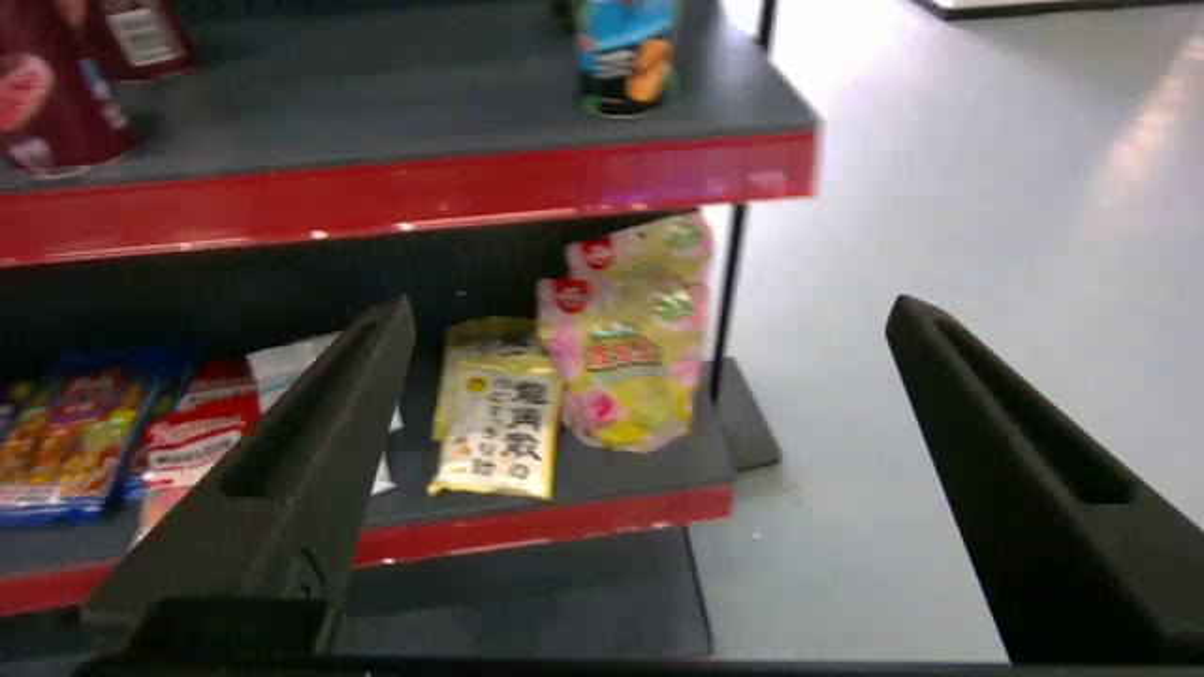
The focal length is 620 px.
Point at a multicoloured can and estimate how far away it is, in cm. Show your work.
Pixel: (627, 53)
Endpoints: (576, 58), (672, 58)
Size in pixels = 672 − 576 = 96 px
Real size ≈ 5.8 cm
Distance from the camera = focal length × real size / size in pixels = 620 × 5.8 / 96 = 37.5 cm
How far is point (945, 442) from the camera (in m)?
0.105
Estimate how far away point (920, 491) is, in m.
1.307
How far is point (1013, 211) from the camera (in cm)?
202.7
